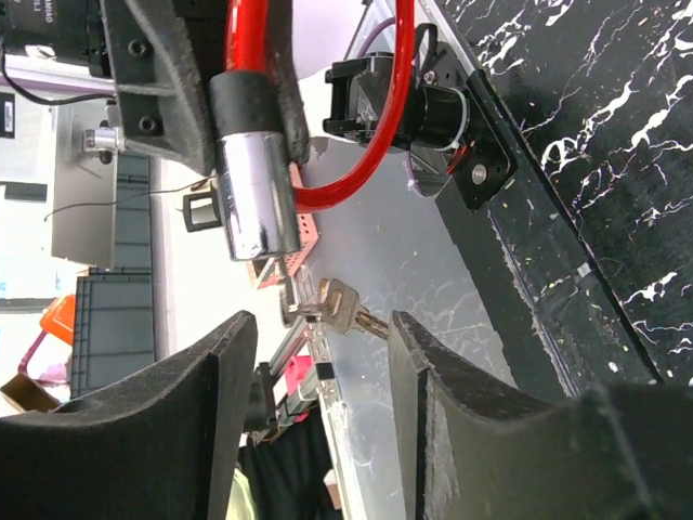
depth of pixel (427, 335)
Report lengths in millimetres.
approx. 117 millimetres
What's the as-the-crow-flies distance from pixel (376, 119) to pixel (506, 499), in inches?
approx. 15.2 inches
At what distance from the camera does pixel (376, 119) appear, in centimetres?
approx. 40.8 centimetres
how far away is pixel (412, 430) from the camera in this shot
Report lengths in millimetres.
approx. 97 millimetres
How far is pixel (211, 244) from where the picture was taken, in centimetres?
approx. 260.8 centimetres
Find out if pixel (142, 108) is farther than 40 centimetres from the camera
no
